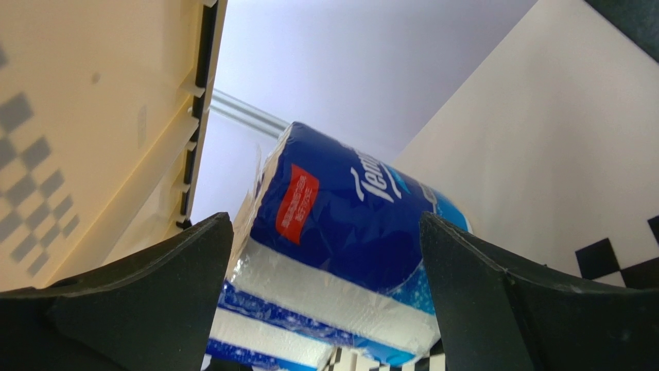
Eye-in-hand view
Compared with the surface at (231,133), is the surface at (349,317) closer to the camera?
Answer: yes
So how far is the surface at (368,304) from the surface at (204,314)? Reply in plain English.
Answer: The Euclidean distance from the surface at (368,304) to the surface at (204,314) measures 6.5 centimetres.
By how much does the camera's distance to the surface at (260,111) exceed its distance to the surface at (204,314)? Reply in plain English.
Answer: The depth of the surface at (260,111) exceeds that of the surface at (204,314) by 49.5 centimetres.
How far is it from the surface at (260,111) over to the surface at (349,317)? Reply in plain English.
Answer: A straight line from the surface at (260,111) to the surface at (349,317) would be 52.5 centimetres long.
